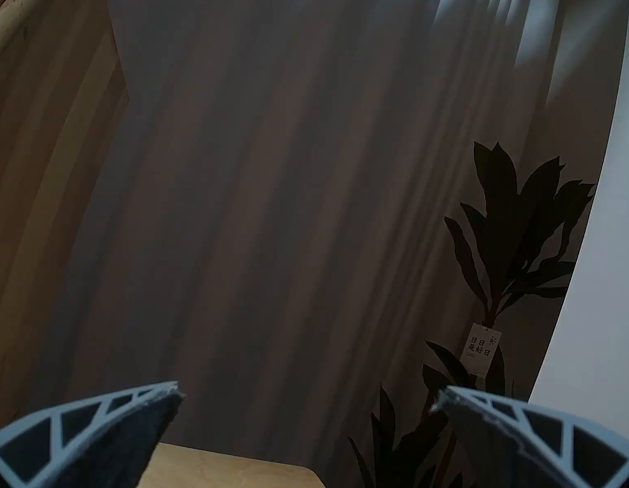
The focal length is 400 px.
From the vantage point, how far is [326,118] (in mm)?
1171

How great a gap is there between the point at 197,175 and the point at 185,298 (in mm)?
325

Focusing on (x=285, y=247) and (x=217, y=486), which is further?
(x=285, y=247)

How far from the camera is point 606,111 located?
4.562 feet

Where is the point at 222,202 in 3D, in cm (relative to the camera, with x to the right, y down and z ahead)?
(-24.6, -11.4, 106.7)

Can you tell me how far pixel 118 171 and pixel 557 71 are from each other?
1778 millimetres

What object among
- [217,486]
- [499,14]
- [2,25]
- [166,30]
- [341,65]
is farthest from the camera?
[499,14]

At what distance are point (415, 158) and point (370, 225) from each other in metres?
0.267

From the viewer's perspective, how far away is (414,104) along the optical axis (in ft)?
4.232

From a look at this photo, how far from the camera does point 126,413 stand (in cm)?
7.9

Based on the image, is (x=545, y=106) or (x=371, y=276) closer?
(x=371, y=276)

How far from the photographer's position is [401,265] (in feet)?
4.202

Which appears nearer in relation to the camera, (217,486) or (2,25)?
(2,25)

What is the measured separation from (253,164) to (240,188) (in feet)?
0.246

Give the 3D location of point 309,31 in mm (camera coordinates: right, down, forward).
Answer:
(-15, -619, 1151)

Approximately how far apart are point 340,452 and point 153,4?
1.393 m

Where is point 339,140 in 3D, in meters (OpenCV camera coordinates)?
(0.074, -0.306, 1.184)

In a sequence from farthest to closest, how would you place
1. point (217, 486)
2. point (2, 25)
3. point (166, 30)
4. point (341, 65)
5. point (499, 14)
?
point (499, 14), point (341, 65), point (166, 30), point (217, 486), point (2, 25)

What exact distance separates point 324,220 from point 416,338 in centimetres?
51.8

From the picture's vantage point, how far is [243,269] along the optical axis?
3.523 ft

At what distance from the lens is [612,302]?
20.08 inches

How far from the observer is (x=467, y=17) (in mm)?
1369

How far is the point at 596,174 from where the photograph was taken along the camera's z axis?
1339 millimetres
